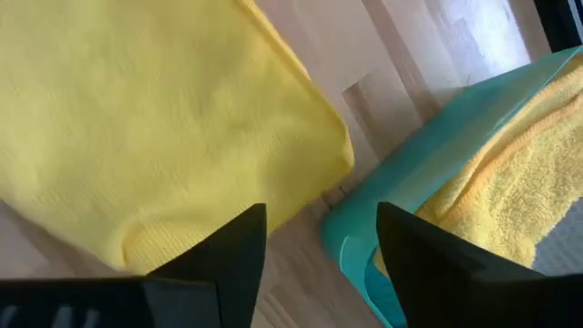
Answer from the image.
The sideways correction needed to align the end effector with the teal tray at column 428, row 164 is 5.8 centimeters to the right.
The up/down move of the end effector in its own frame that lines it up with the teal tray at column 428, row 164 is 0.3 centimeters up.
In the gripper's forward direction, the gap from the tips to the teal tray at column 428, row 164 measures 4.7 centimeters.
